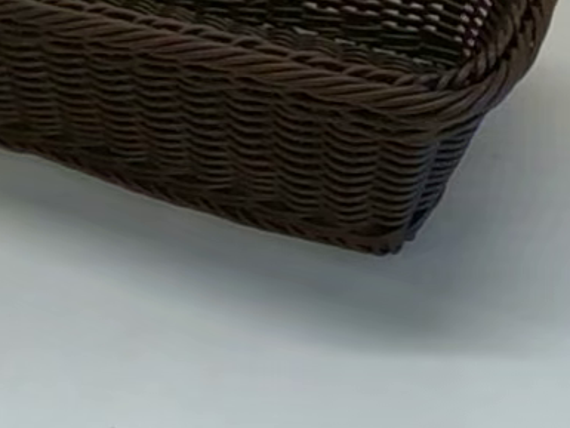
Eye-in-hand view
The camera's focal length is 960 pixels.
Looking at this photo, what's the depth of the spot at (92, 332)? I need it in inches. approximately 13.8 inches
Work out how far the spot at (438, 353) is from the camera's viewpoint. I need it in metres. approximately 0.350 metres
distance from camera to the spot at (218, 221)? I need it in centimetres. approximately 39.4 centimetres
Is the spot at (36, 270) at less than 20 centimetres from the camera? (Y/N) N
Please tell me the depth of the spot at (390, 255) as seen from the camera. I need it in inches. approximately 15.1 inches
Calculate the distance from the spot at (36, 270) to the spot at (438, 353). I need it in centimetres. approximately 15.6 centimetres
